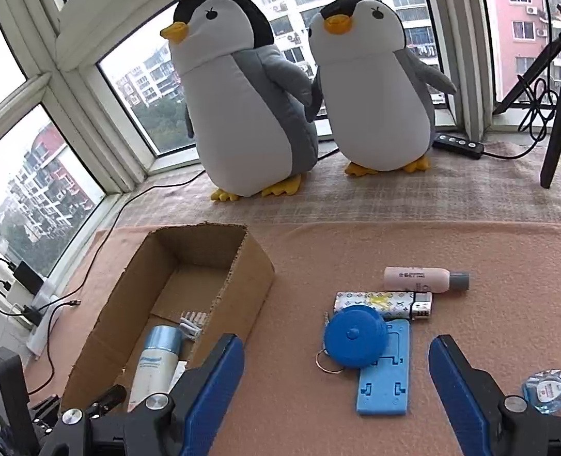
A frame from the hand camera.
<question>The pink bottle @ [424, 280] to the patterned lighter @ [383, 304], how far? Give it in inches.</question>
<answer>Around 1.5 inches.</answer>
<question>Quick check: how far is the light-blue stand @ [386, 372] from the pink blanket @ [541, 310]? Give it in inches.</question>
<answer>Around 5.3 inches.</answer>
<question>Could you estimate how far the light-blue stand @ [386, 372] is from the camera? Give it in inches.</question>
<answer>Around 8.1 inches.</answer>
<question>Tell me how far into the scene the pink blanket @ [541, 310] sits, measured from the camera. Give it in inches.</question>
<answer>Around 7.1 inches.</answer>
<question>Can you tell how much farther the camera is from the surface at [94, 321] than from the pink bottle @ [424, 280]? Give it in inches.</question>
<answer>Around 7.8 inches.</answer>
